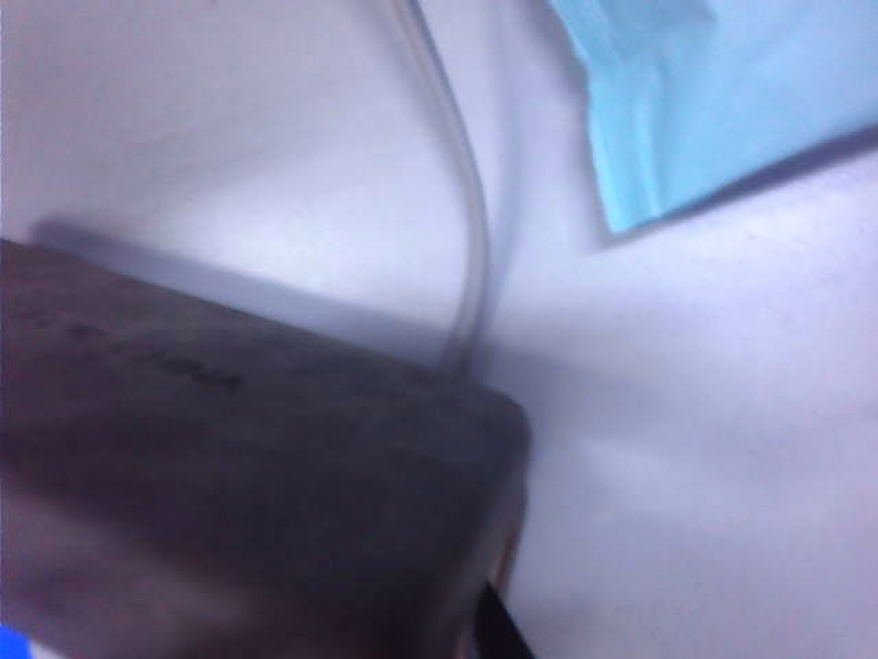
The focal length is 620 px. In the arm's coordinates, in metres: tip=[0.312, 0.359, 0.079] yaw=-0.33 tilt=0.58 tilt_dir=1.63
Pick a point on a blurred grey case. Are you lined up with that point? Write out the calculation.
Blurred grey case: at (248, 468)
Where the gripper would land: (453, 495)
Error right in the picture ≈ -0.007 m
Error up in the picture ≈ 0.021 m
Picture right, in the arm's axes = (cos(yaw), sin(yaw)) = (cos(-0.33), sin(-0.33)) = (0.946, -0.324)
Picture up, in the arm's axes = (-sin(yaw), cos(yaw)) = (0.324, 0.946)
Move = error right × picture right + error up × picture up = -0.007 × (0.946, -0.324) + 0.021 × (0.324, 0.946) = (0.000, 0.022) m
Target = tip + move = (0.312, 0.359) + (0.000, 0.022) = (0.312, 0.381) m
Distance to move = √(0.000² + 0.022²) = 0.022 m
Lined up (within 0.02 m)? 0.022 ≥ 0.02, so no
